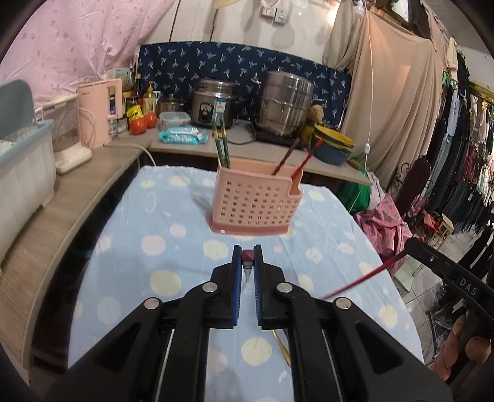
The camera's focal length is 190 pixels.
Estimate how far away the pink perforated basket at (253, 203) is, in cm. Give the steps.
True span ≈ 16.0 cm
Opposite edges: (251, 235), (262, 161)
Apparent span = √((262 - 251)² + (235 - 161)²) = 75 px
Depth = focal length × true span / apparent span = 190 × 16.0 / 75 = 40.5 cm
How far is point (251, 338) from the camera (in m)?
0.231
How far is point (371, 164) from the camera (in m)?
1.261
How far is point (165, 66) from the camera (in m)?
0.915
